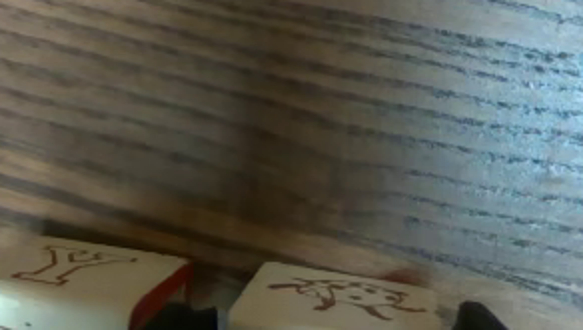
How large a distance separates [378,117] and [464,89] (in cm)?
1.6

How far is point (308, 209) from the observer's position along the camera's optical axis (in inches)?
4.65

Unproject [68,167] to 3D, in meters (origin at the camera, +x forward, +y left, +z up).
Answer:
(0.124, 0.042, 0.000)

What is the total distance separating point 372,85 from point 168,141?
3.9 centimetres

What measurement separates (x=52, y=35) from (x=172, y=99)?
27mm

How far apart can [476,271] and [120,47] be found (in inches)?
3.00

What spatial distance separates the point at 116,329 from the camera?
0.308 ft

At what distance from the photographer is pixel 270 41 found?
4.57 inches

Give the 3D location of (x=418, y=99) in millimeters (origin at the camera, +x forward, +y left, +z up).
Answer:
(113, -22, 12)

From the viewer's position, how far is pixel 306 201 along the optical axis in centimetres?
11.8

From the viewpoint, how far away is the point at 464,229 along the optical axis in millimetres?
114

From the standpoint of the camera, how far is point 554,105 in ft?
0.36

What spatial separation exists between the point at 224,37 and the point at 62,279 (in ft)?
0.16

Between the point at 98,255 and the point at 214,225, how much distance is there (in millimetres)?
21

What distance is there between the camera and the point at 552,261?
0.11 metres

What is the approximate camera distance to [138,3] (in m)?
0.12

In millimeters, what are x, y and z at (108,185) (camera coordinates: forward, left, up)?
(123, 34, -4)

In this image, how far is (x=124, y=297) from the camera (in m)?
0.10
